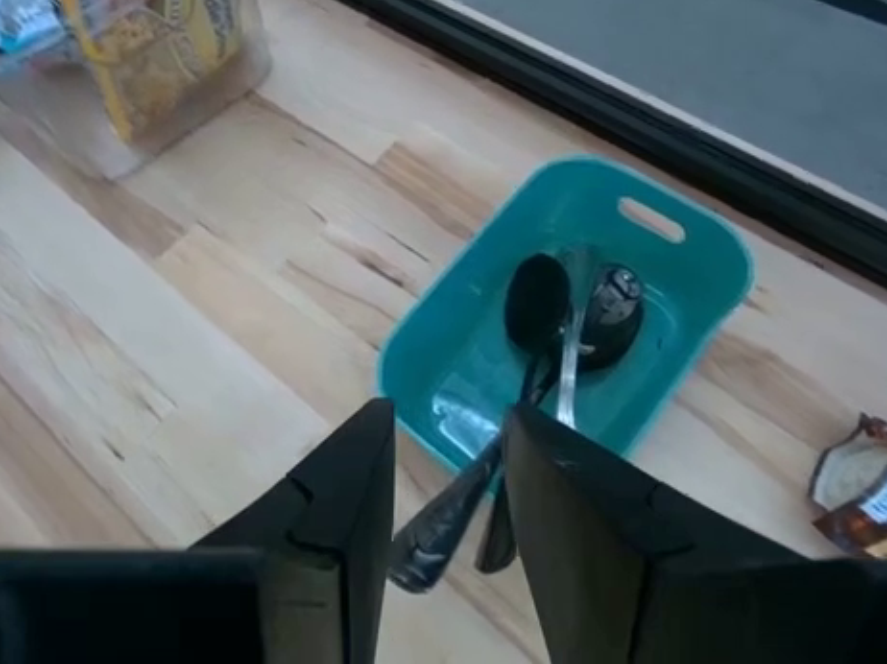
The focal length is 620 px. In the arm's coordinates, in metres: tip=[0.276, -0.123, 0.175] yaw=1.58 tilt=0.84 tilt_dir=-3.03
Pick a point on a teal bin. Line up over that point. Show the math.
Teal bin: at (682, 261)
Spot straight below the gripper: (465, 531)
Offset right in the picture ≈ 0.106 m
Offset up in the picture ≈ 0.125 m
Picture right, in the arm's axes = (cos(yaw), sin(yaw)) = (cos(1.58), sin(1.58)) = (-0.009, 1.000)
Picture up, in the arm's axes = (-sin(yaw), cos(yaw)) = (-1.000, -0.009)
Move = offset right × picture right + offset up × picture up = 0.106 × (-0.009, 1.000) + 0.125 × (-1.000, -0.009) = (-0.126, 0.105) m
New position = tip + move = (0.276, -0.123) + (-0.126, 0.105) = (0.150, -0.018) m
Distance to move = √((-0.126)² + 0.105²) = 0.164 m
Lined up to begin with (within 0.02 m)? 0.164 ≥ 0.02, so no
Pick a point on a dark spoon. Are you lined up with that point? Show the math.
Dark spoon: at (536, 304)
Spot straight below the gripper: (465, 531)
Offset right in the picture ≈ 0.039 m
Offset up in the picture ≈ 0.111 m
Picture right, in the arm's axes = (cos(yaw), sin(yaw)) = (cos(1.58), sin(1.58)) = (-0.009, 1.000)
Picture up, in the arm's axes = (-sin(yaw), cos(yaw)) = (-1.000, -0.009)
Move = offset right × picture right + offset up × picture up = 0.039 × (-0.009, 1.000) + 0.111 × (-1.000, -0.009) = (-0.111, 0.038) m
New position = tip + move = (0.276, -0.123) + (-0.111, 0.038) = (0.165, -0.085) m
Distance to move = √((-0.111)² + 0.038²) = 0.117 m
Lined up (within 0.02 m)? 0.117 ≥ 0.02, so no
